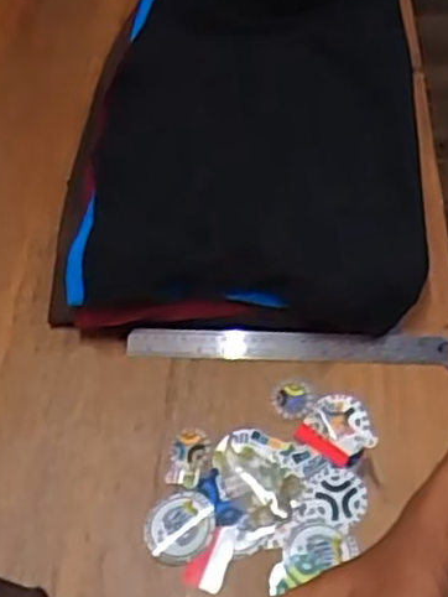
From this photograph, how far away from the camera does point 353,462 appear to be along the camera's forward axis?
0.75 meters

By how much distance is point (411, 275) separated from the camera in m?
0.78

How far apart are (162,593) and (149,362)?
22.2cm

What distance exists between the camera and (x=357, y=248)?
2.599ft

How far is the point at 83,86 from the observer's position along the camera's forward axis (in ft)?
3.44

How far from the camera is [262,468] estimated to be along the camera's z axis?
74.7 centimetres

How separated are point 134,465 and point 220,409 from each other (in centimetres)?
9.8

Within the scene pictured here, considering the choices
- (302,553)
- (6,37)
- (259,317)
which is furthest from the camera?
(6,37)

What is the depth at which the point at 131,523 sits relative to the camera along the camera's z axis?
735 mm

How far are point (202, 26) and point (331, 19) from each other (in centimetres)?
17.1

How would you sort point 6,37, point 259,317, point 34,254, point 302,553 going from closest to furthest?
point 302,553
point 259,317
point 34,254
point 6,37

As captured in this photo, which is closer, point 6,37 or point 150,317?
point 150,317

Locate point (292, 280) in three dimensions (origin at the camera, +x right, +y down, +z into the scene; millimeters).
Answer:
(67, -19, 758)

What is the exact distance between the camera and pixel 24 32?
1.09 m

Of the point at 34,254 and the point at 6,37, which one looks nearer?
the point at 34,254

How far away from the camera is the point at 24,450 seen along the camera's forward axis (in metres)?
0.77

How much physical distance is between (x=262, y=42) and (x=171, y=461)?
555mm

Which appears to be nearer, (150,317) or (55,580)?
(55,580)

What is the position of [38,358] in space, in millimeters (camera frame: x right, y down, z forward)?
(-187, 59, 811)

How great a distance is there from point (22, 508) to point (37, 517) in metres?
0.02

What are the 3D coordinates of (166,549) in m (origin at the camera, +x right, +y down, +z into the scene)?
(-0.050, 0.221, 0.718)

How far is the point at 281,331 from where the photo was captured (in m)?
0.81

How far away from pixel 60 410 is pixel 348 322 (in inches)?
11.72
